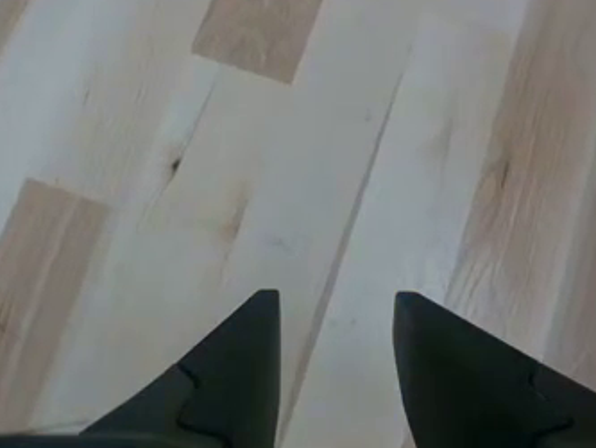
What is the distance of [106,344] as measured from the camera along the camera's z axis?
226 mm

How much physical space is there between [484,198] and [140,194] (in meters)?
0.143

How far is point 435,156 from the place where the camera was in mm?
247

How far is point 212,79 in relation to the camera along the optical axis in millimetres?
248

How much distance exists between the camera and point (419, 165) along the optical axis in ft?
0.806

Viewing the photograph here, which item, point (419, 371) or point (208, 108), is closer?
point (419, 371)

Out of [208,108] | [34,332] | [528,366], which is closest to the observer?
[528,366]

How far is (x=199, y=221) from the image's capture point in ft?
0.776

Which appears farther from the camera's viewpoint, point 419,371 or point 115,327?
point 115,327

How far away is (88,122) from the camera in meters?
0.241

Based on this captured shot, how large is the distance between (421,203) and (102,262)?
132 millimetres

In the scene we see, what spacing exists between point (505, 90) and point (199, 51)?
13.4 cm

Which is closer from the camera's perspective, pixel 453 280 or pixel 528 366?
pixel 528 366

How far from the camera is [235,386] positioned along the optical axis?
0.069 m

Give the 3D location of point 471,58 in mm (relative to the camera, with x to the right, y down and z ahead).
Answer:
(76, -73, 256)

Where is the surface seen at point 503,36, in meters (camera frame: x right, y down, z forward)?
(0.091, -0.083, 0.258)

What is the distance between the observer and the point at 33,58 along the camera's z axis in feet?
0.804

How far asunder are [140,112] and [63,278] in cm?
7.6

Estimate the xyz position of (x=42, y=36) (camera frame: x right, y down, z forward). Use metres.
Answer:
(-0.112, -0.081, 0.247)

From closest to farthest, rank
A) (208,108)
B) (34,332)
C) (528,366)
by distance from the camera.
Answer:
(528,366)
(34,332)
(208,108)

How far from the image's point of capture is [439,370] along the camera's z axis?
8.3 centimetres

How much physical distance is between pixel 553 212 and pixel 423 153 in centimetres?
6.0

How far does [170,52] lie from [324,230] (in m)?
0.102
